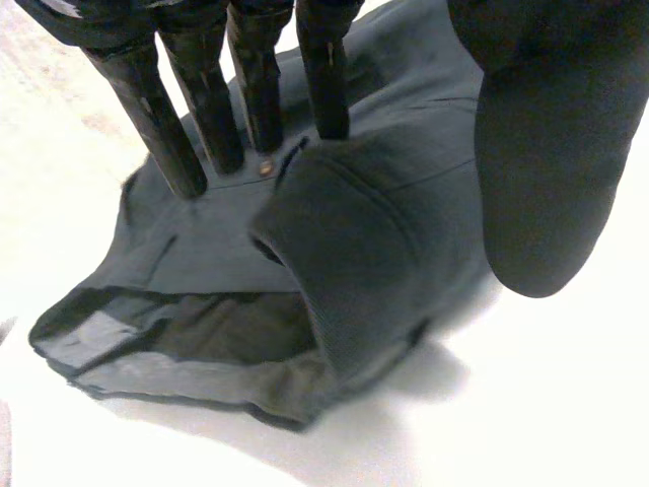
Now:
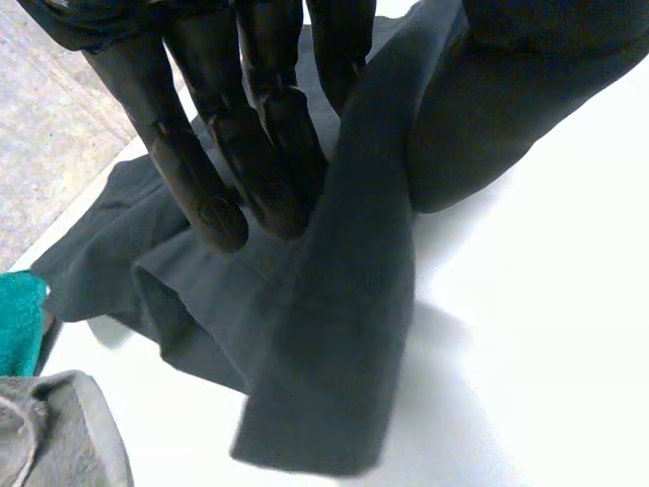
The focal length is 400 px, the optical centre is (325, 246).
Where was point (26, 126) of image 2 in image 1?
[27, 158]
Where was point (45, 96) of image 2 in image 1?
[51, 134]
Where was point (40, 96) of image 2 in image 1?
[46, 133]
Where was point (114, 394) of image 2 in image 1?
[24, 421]
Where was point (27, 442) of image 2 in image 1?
out of view
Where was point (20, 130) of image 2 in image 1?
[20, 161]
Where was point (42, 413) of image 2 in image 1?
out of view
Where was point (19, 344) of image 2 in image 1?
out of view
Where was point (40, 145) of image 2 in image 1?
[36, 177]
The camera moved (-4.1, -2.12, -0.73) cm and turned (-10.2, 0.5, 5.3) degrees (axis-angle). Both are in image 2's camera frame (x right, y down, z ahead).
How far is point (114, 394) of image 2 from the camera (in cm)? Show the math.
Match in image 1: (24, 421)
Lens distortion: small
Without the rotation = (24, 421) rotated by (10.2, -0.5, -5.3) degrees = (51, 367)
Shift in x = 51 - 114 = -63 px
Pixels from centre = 51 - 325 = -274 px
Depth = (focal length · move right - pixels from centre · move ahead) / shift = (400 · (-4.1) - (-274) · (-0.73)) / (-63) = (-1640 - 200.02) / (-63) = -1840.02 / (-63) = 29.2 cm
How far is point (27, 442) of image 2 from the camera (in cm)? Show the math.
Match in image 1: out of view, so can't triangulate
Depth ≈ 26.9 cm
